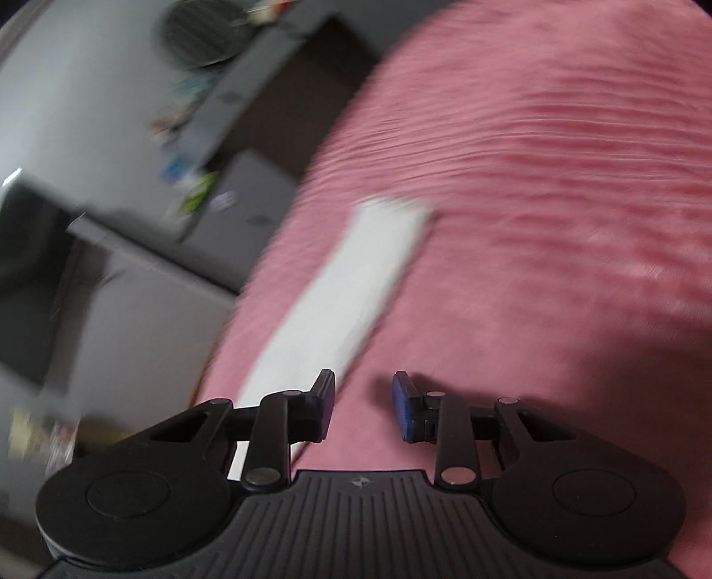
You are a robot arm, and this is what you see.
Query: Tell me the distance between the camera and the white sleeve at pixel (347,276).
Result: 0.230 m.
Query: pixel (395,354) vs pixel (430,557), which is further away
Result: Pixel (395,354).
Query: Give me the range from the camera to the pink bedspread at pixel (534,223).
Result: 0.146 m.
Query: Camera-to-pixel (396,61) range?
Result: 0.342 m.
Query: Which is the far one, pixel (390,163) or pixel (564,92)?
Result: Pixel (390,163).
Query: Say which is nearer to the lens: pixel (406,143) or pixel (89,432).
Result: Pixel (406,143).
Query: What's the distance between the pink bedspread at pixel (534,223) and the white sleeve at pixel (347,276)?
Result: 0.129 m.
